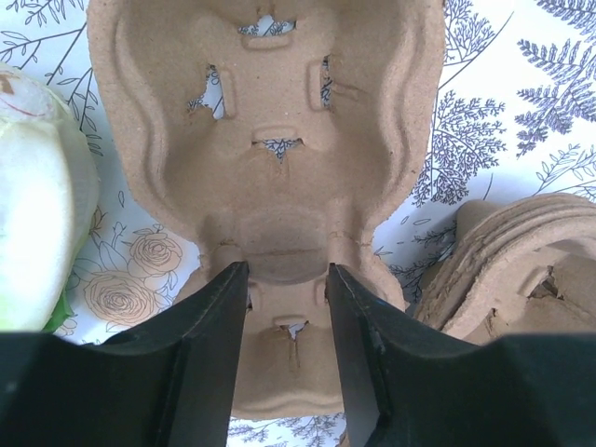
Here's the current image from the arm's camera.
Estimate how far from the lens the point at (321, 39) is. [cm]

13.8 centimetres or so.

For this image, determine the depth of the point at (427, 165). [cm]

It's 17.9 centimetres away.

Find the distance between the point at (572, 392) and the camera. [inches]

Looks like 1.2 inches.

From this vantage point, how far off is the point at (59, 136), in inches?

Close to 4.2 inches.

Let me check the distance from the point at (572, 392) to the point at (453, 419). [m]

Straight line: 0.016 metres.

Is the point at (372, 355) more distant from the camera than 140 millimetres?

no

